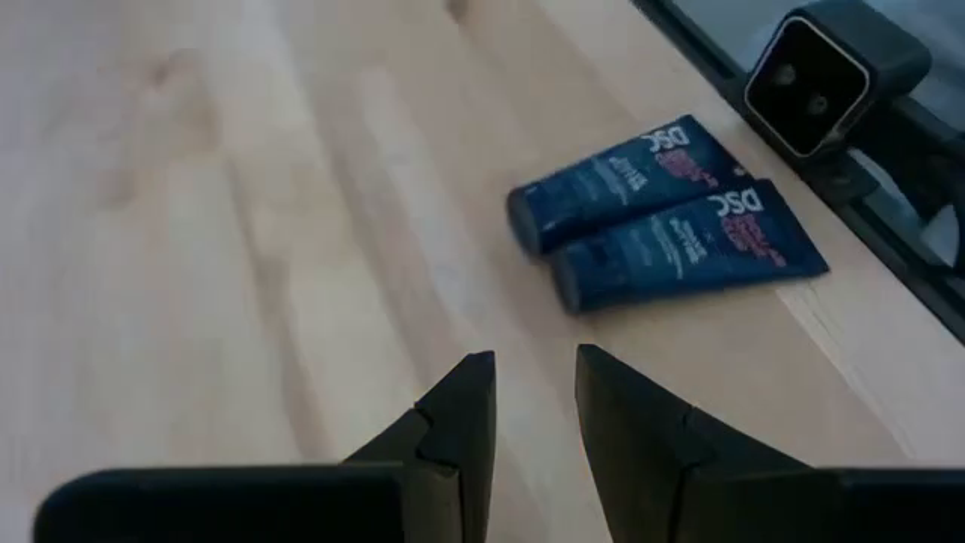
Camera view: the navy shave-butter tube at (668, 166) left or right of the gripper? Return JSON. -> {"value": "right"}
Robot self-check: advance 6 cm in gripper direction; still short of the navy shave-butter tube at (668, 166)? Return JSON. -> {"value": true}
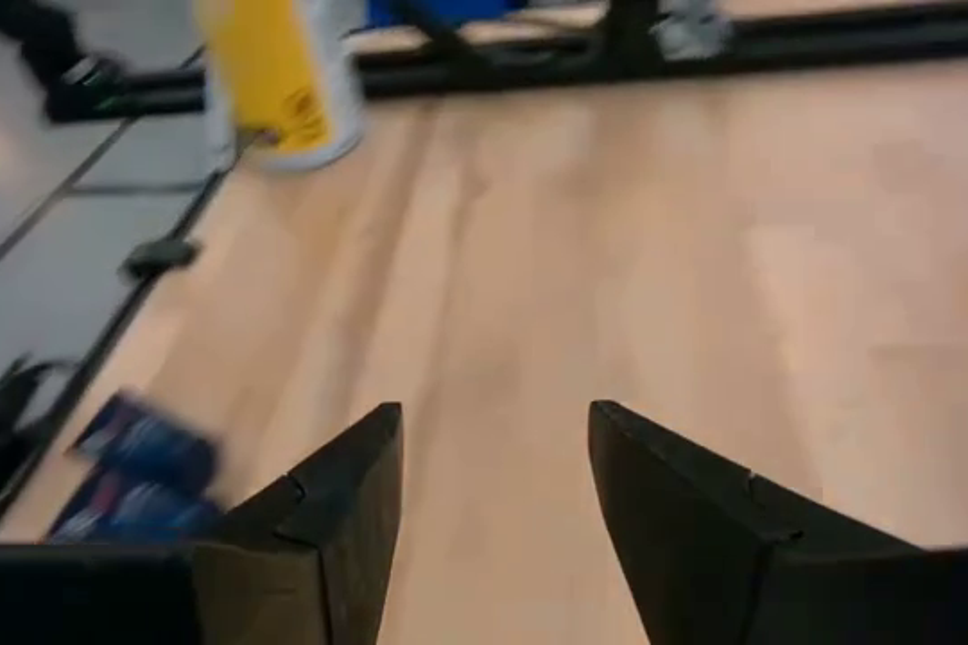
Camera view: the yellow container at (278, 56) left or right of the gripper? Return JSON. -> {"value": "left"}
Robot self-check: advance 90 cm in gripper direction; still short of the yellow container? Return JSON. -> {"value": false}
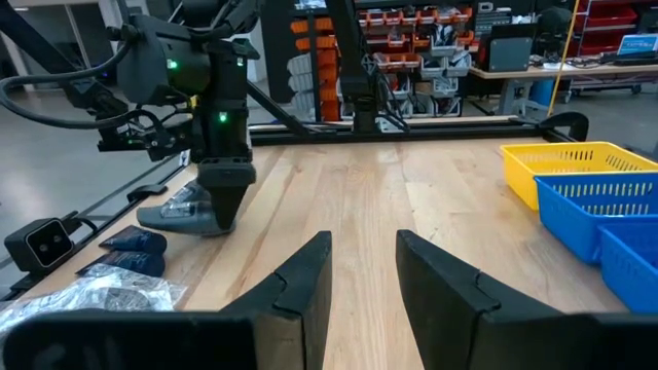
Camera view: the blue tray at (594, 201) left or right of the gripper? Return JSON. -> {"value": "right"}
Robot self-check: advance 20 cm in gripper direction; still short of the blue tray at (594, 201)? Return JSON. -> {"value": true}
